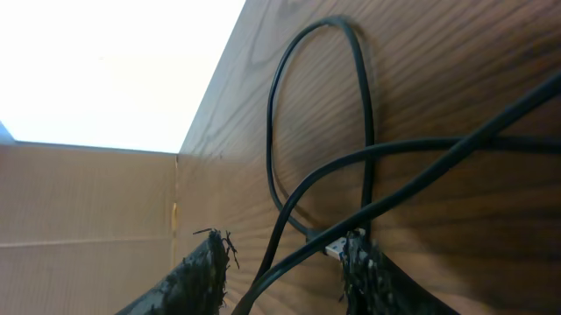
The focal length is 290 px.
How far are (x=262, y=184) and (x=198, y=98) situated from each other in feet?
1.09

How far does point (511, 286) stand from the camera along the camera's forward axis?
0.287 ft

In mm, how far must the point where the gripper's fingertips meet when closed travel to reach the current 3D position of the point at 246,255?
198

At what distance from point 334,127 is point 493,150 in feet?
0.29

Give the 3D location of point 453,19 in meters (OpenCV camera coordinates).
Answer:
(0.069, -0.054, 0.111)

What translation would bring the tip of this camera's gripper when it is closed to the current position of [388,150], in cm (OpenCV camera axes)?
(5.1, -3.7, 3.6)

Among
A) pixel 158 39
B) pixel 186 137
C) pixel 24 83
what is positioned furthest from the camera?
pixel 186 137

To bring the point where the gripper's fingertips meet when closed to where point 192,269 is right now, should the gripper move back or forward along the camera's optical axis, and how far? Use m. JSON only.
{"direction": "back", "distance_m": 0.026}

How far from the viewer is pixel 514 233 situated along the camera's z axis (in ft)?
0.29

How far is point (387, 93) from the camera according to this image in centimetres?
13.8

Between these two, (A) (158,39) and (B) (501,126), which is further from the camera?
(A) (158,39)

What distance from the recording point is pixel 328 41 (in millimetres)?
187

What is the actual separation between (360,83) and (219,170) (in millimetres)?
280

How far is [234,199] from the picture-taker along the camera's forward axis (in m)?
0.33

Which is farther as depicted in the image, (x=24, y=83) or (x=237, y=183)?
(x=24, y=83)

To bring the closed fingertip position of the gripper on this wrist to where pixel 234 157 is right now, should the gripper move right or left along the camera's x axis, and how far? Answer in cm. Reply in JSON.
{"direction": "left", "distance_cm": 5.2}

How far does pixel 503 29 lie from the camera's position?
3.75 inches

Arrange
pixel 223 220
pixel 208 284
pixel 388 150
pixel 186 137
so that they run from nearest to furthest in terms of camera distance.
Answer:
pixel 208 284 < pixel 388 150 < pixel 223 220 < pixel 186 137

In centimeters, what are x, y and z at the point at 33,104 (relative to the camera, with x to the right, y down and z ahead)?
(-43.9, -9.3, 50.6)

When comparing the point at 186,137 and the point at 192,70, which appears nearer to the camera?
the point at 192,70

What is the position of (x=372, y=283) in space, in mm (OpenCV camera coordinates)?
(23, 30, 68)

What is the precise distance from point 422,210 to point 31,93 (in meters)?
0.61

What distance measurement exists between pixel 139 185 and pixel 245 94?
0.48 metres

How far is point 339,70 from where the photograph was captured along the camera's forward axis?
17.3 cm

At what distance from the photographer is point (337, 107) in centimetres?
17.2

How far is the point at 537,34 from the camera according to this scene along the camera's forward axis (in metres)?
0.09

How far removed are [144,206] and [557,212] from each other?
2.348 feet
